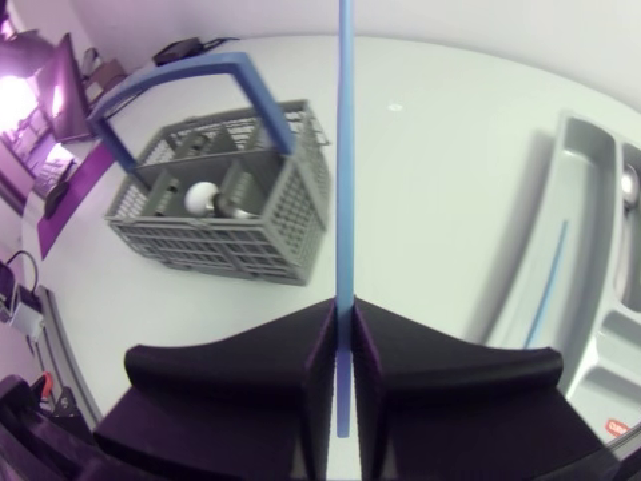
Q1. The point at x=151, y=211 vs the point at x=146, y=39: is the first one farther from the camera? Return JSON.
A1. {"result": false}

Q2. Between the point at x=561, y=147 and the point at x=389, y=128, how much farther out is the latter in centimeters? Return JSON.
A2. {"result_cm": 15.7}

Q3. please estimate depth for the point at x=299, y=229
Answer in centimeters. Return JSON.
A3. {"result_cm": 26.8}

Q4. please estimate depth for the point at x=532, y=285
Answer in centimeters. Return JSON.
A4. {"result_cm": 23.6}

